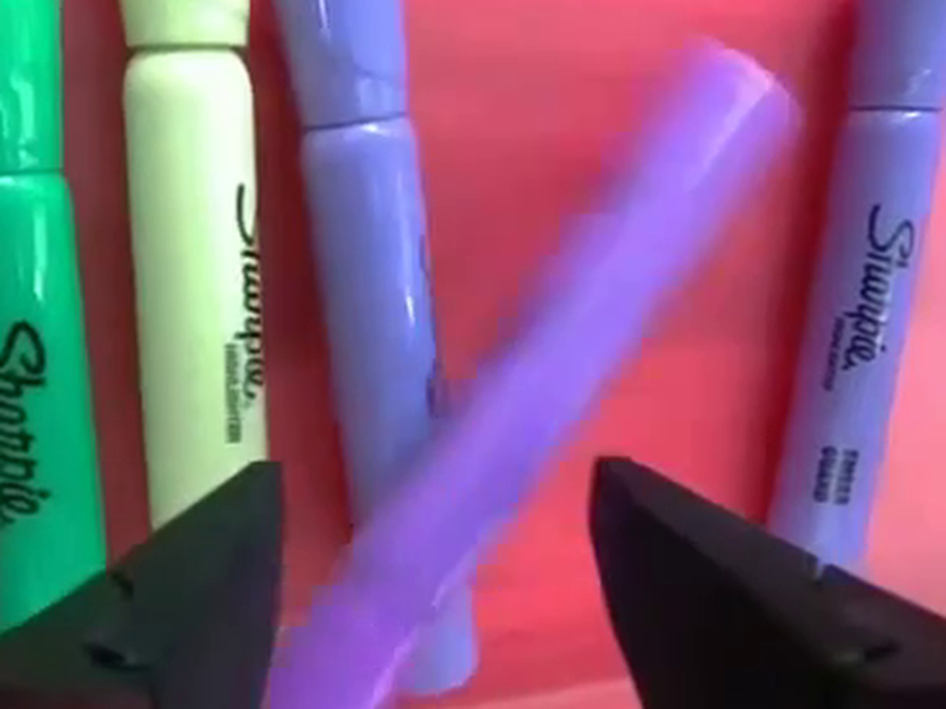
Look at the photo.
**In the left-right direction, how far is the purple marker near [560, 375] from the fingers?**
Right by 0.016 meters.

**From the camera's perspective on the wrist, up or down to point at the purple marker near [560, 375]?
1. down
2. up**
2.

**what's the forward distance to the purple marker near [560, 375] from the fingertips along the approach axis**
0.010 meters.

